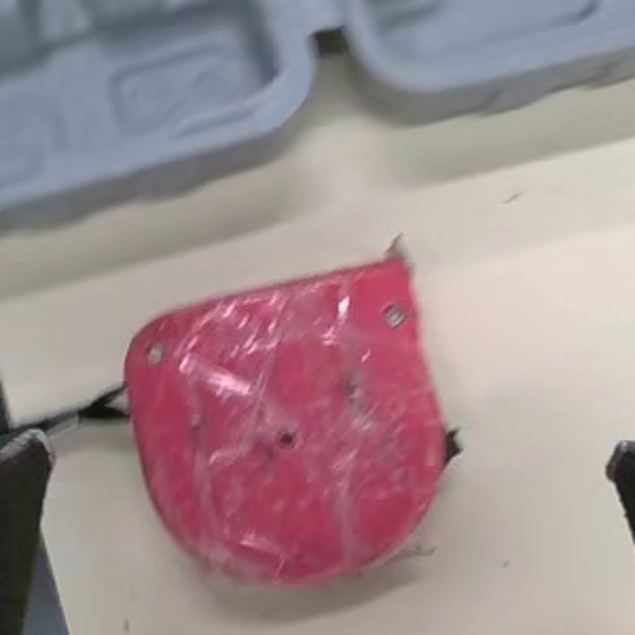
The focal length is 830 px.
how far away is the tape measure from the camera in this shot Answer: 14.8 centimetres
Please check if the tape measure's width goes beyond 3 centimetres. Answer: yes
